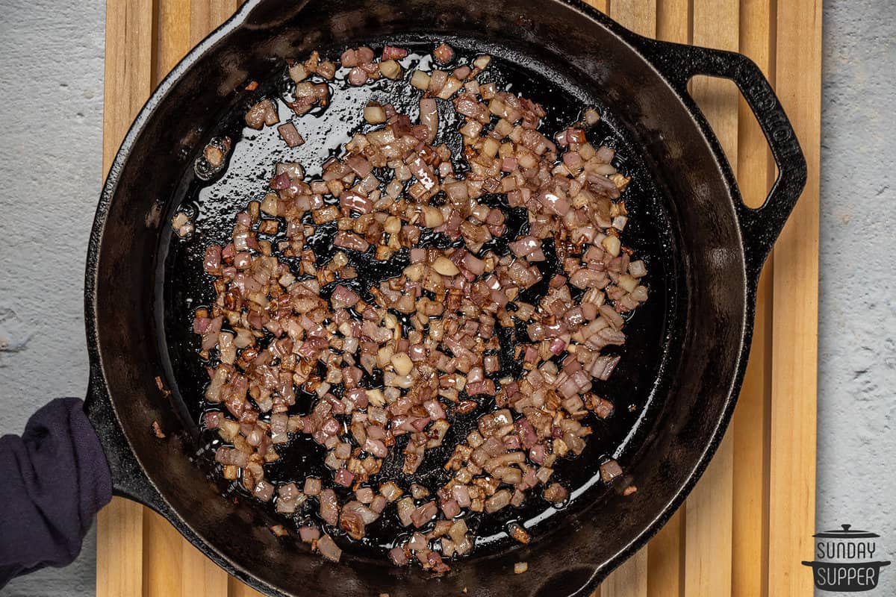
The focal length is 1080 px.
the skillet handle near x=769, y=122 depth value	50.7 cm
